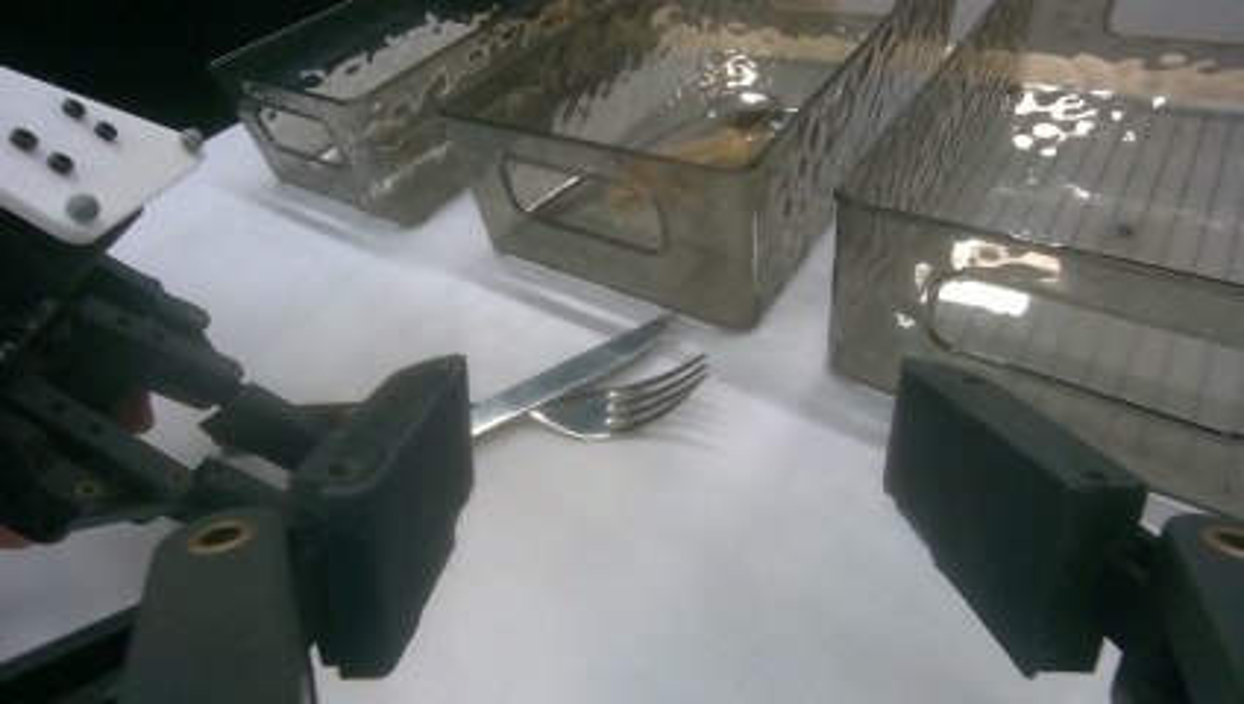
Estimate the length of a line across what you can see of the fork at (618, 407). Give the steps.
Real span ≈ 5.9 cm
Edges: (551, 427), (700, 383)
Apparent span = √((700 - 551)² + (427 - 383)²) = 155 px
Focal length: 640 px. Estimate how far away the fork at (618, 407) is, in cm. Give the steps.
Distance = focal length × real span / apparent span = 640 × 5.9 / 155 = 24.4 cm
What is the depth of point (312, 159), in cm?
37.4
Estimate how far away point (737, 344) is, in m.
0.260
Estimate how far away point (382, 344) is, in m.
0.294
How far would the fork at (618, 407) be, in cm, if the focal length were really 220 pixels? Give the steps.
Distance = focal length × real span / apparent span = 220 × 5.9 / 155 = 8.4 cm
